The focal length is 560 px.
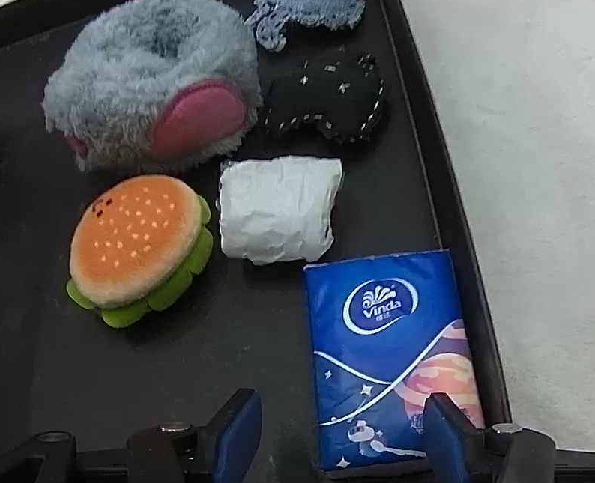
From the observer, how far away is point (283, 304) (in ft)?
0.655

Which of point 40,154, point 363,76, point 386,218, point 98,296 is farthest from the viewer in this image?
point 40,154

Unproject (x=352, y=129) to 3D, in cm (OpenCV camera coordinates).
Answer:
(2.2, -4.6, 22.6)

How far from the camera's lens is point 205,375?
19.0 centimetres

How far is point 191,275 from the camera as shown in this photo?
199 millimetres

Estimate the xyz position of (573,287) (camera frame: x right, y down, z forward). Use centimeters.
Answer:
(9.9, 1.6, 18.3)

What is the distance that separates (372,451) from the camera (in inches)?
5.89

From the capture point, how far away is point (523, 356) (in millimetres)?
175

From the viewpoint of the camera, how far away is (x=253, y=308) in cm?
20.1

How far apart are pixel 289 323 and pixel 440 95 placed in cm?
12.7

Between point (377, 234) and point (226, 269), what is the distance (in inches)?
2.30

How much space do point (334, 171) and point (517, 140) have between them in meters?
0.085

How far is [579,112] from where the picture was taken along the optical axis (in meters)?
0.222

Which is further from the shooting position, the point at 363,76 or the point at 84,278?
the point at 363,76

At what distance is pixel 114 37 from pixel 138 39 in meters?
0.010

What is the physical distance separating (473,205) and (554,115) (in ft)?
0.209

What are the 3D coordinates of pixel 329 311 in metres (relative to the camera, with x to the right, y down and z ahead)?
(0.010, 0.022, 0.174)

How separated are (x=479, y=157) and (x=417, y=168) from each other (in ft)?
0.087

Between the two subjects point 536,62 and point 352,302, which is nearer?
point 352,302

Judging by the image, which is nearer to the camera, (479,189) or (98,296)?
(98,296)

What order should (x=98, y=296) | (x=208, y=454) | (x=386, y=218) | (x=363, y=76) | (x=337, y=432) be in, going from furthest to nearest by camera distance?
(x=363, y=76)
(x=386, y=218)
(x=98, y=296)
(x=337, y=432)
(x=208, y=454)

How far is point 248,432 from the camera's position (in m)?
0.111

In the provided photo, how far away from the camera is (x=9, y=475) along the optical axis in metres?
0.076
